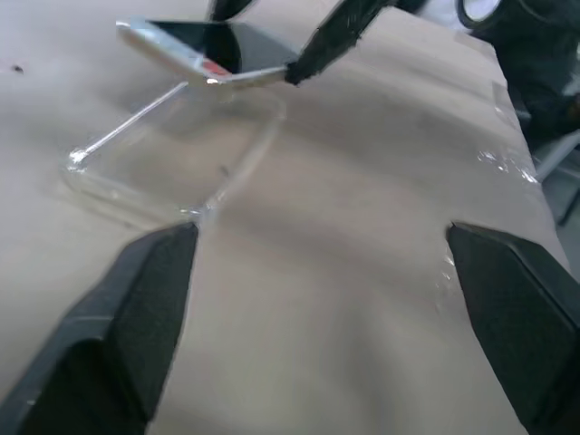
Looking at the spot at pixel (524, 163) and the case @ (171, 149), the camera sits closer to the case @ (171, 149).
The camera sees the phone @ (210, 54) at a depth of 16.1 cm.
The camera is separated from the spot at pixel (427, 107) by 27.6 cm.
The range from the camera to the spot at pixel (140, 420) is 6.6 cm.
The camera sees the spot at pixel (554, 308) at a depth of 6.1 cm.
